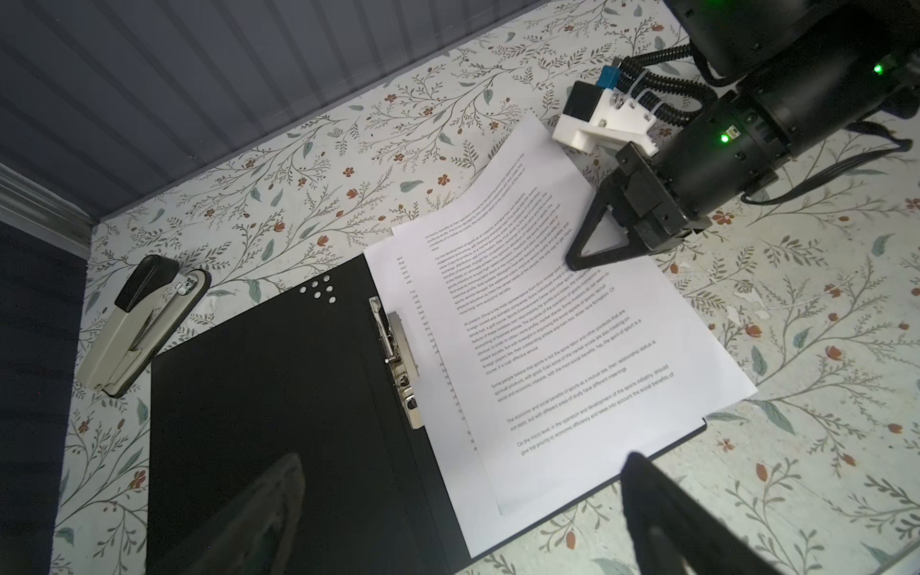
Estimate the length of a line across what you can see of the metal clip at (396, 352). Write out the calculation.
True size ~ 13.4 cm
Edges: (377, 296), (421, 426)
Apparent size = sqrt((421 - 377)**2 + (426 - 296)**2) = 137 px
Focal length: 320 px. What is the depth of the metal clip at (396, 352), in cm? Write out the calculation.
Distance = focal length * true size / apparent size = 320 * 13.4 / 137 = 31.3 cm
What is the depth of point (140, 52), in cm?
41.9
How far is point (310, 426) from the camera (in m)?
0.315
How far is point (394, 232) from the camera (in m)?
0.399
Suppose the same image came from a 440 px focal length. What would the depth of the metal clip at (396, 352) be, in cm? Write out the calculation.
Distance = focal length * true size / apparent size = 440 * 13.4 / 137 = 43.0 cm
